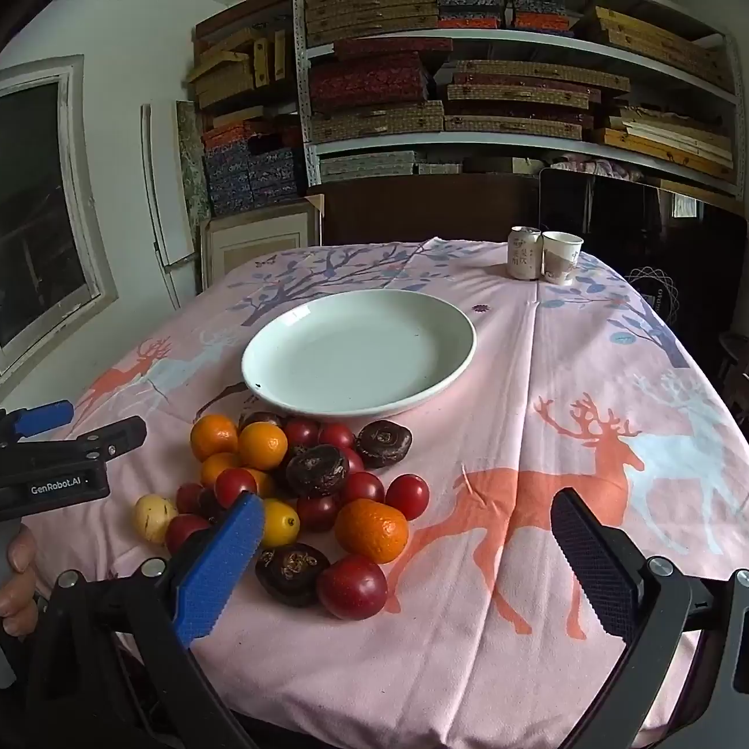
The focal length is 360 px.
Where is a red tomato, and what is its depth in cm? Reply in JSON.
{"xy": [408, 492], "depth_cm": 22.8}
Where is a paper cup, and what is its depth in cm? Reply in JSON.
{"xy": [562, 248], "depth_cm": 52.5}
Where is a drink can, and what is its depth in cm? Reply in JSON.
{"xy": [524, 243], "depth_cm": 55.3}
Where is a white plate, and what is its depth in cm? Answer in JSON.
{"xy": [373, 352], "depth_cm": 40.7}
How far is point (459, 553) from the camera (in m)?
0.21
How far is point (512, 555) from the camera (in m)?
0.20
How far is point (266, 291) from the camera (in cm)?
62.2
